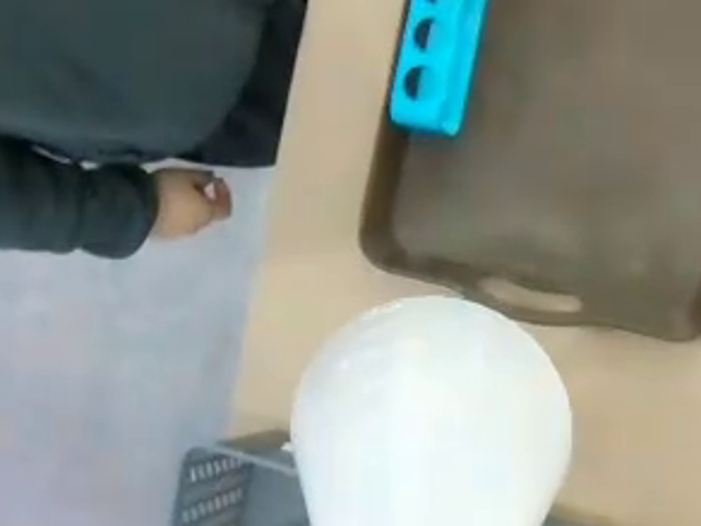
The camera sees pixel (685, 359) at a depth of 64.1 centimeters.
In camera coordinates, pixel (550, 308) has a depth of 67.2 centimeters.
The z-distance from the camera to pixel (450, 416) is 19.6 centimeters.
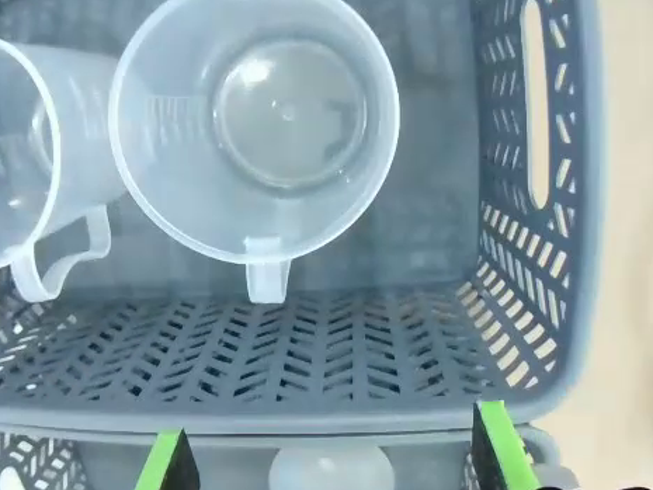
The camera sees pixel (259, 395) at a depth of 19.0 centimeters.
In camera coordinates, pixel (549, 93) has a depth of 16.9 centimeters.
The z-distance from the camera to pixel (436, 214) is 27.6 centimeters.
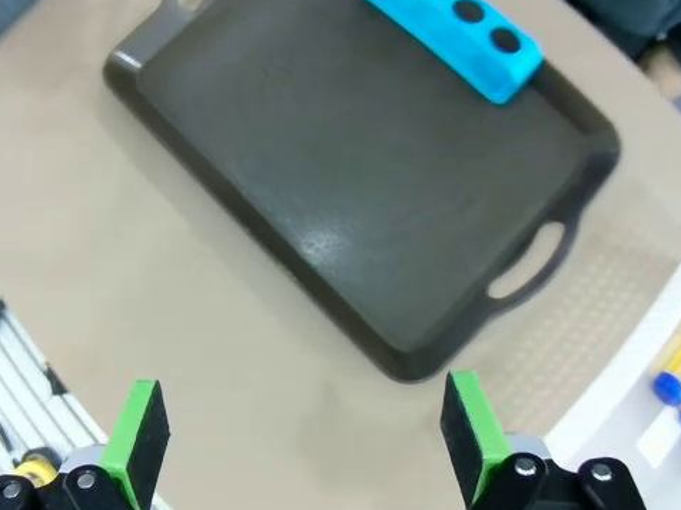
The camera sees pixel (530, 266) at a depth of 40.2 centimeters.
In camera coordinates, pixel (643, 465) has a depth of 38.1 centimeters.
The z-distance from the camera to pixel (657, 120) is 42.5 centimeters.
